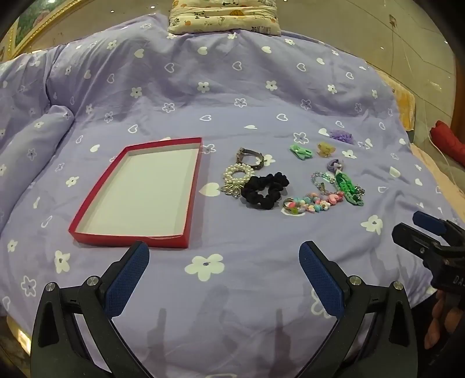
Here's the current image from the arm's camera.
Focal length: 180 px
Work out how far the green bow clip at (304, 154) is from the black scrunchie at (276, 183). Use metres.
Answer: 0.148 metres
